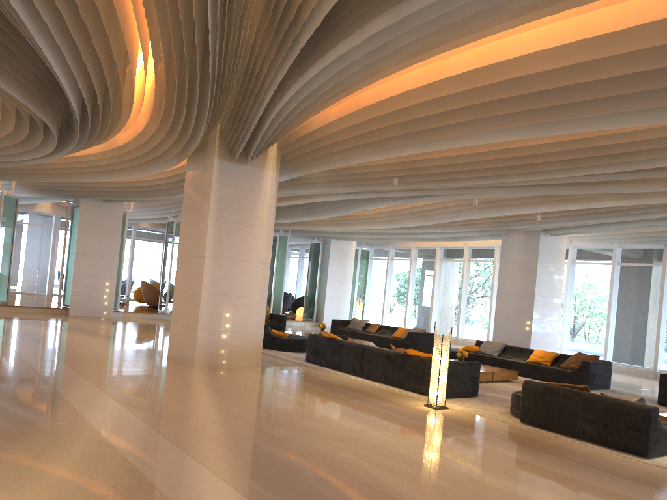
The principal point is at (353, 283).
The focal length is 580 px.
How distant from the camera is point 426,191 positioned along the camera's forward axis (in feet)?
36.5

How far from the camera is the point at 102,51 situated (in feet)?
20.7

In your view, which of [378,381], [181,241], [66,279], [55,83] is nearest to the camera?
[55,83]

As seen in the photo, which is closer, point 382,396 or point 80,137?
point 382,396

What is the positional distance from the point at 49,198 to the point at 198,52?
15.8 m

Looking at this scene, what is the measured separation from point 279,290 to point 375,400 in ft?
47.1

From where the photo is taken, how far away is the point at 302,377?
9.69 m

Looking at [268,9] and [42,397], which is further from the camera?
[42,397]

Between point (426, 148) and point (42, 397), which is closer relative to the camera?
point (42, 397)

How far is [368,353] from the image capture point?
10.1m

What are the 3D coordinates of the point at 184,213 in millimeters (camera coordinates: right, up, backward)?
(-3074, 1277, -10517)

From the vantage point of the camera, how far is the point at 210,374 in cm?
919

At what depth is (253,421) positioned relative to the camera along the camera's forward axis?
632cm

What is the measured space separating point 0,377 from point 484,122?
686 centimetres

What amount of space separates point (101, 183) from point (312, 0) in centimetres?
1341

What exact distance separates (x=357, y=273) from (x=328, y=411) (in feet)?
56.6

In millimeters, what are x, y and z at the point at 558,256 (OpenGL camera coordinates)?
(5614, 726, -15815)

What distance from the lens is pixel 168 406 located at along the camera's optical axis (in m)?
6.66

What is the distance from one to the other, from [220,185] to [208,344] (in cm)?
268

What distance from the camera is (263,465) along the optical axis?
4.83 metres

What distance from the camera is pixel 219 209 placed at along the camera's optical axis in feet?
32.0

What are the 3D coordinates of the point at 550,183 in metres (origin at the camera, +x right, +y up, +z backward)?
(3.09, 1.57, -9.06)

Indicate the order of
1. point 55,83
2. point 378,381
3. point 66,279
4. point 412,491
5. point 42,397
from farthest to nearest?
point 66,279 → point 378,381 → point 55,83 → point 42,397 → point 412,491
